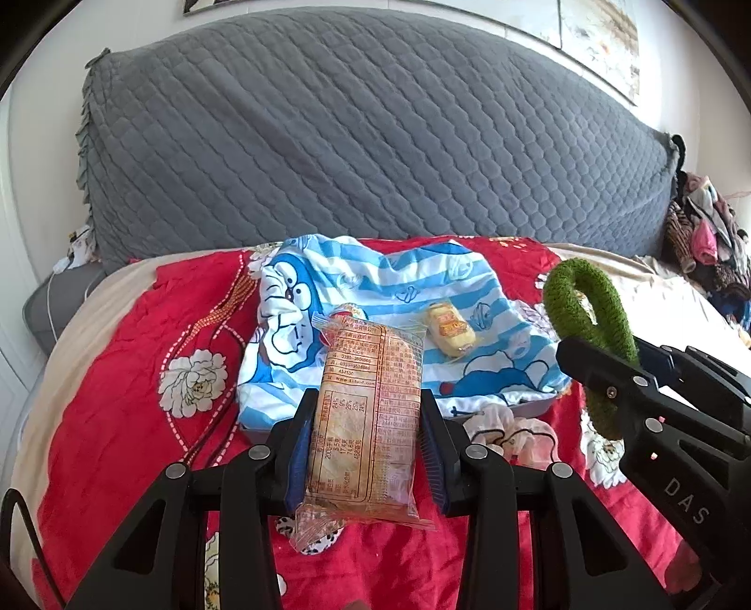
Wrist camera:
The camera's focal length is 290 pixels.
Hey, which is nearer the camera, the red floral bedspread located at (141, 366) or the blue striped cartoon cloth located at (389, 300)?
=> The closer one is the red floral bedspread.
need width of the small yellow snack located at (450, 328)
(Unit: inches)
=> Looks like 1.8 in.
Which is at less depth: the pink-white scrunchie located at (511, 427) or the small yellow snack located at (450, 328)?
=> The pink-white scrunchie, I think.
